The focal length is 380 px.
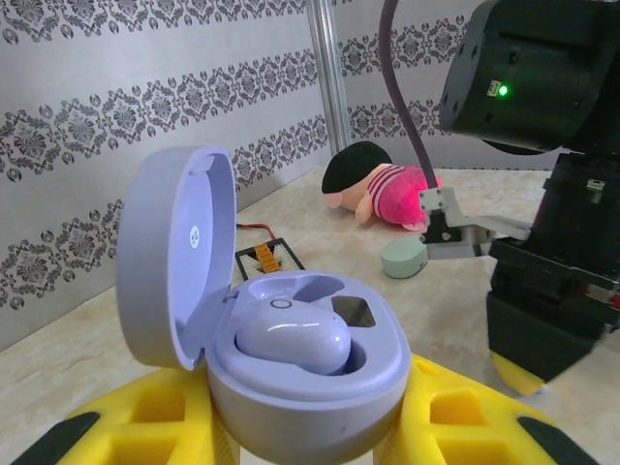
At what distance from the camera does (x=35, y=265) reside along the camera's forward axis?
0.444 m

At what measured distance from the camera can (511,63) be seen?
7.07 inches

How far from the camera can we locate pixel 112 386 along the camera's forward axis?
34.1cm

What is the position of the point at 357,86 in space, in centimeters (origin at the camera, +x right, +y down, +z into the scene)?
(11.5, -31.5, 80.5)

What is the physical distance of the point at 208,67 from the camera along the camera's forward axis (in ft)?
1.968

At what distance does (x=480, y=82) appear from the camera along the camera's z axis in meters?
0.183

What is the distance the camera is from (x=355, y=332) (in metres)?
0.079

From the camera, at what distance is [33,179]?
1.421ft

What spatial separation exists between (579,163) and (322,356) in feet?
0.688

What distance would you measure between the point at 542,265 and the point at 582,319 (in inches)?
1.44

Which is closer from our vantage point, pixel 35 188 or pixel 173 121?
pixel 35 188

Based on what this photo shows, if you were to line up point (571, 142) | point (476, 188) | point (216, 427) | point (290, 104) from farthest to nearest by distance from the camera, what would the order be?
point (290, 104)
point (476, 188)
point (571, 142)
point (216, 427)

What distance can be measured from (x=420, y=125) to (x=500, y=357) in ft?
2.015

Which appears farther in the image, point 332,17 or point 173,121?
point 332,17

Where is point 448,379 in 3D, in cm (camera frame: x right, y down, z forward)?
(2.8, 2.8, 7.4)

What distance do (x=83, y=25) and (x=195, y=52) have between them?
161 millimetres

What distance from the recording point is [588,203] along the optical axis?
0.653 feet

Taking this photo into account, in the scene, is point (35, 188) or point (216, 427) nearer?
point (216, 427)

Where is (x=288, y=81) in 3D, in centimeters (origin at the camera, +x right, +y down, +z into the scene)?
(-3.0, -30.1, 74.3)

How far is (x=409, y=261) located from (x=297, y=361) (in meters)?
0.341

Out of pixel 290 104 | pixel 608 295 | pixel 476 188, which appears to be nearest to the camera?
pixel 608 295

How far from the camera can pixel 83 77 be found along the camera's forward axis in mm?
462

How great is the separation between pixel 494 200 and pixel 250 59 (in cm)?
46.3
